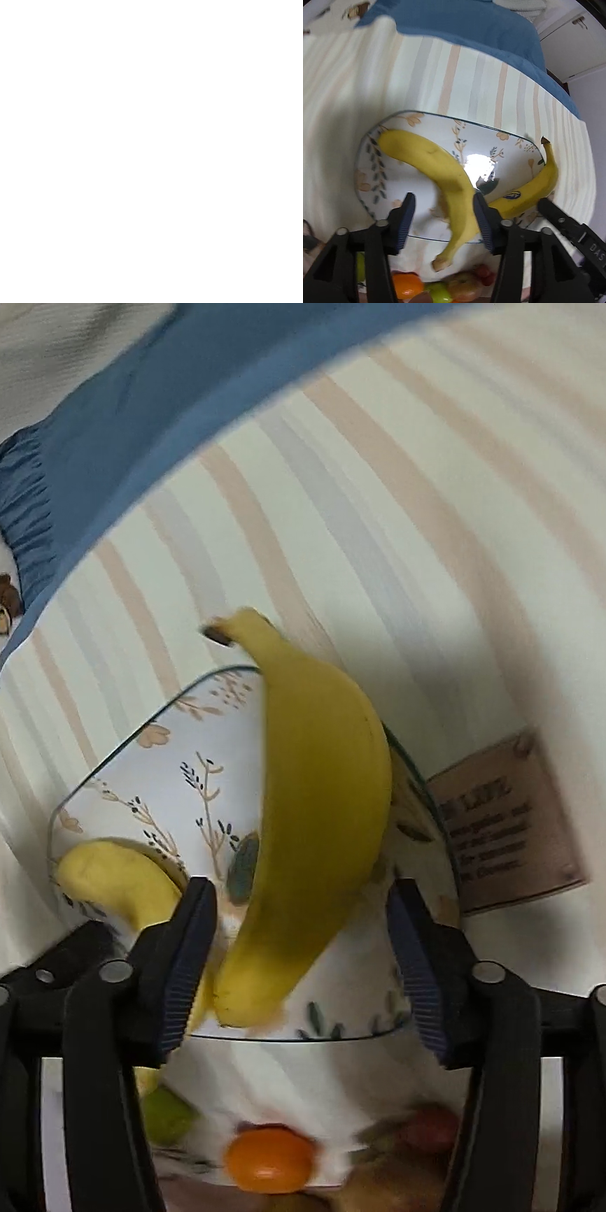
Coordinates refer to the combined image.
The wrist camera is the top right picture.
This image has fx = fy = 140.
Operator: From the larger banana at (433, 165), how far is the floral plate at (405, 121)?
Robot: 0.063 metres.
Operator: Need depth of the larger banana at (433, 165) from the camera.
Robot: 0.156 metres.
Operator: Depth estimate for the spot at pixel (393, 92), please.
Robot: 0.155 metres.
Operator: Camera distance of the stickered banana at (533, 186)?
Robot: 0.170 metres.
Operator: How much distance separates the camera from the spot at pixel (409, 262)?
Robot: 0.154 metres.
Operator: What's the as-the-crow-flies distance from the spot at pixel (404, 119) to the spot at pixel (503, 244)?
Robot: 0.159 metres.
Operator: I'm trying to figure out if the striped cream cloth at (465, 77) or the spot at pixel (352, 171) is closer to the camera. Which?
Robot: The spot at pixel (352, 171).
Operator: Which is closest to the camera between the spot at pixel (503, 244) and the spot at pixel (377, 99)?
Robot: The spot at pixel (503, 244).
